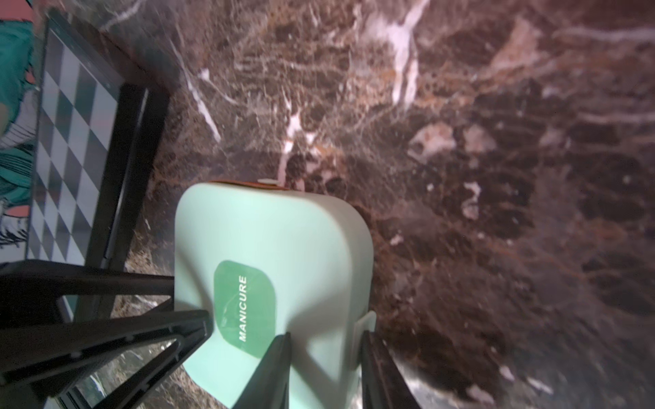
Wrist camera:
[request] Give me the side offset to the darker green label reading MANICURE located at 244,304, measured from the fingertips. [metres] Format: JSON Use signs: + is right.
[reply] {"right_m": -0.037}
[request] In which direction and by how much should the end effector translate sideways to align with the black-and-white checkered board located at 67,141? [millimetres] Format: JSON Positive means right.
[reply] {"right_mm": -213}
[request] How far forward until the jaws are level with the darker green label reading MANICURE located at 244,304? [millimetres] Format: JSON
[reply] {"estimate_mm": 12}
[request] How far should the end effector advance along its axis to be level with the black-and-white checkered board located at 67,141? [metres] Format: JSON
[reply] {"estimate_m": 0.128}
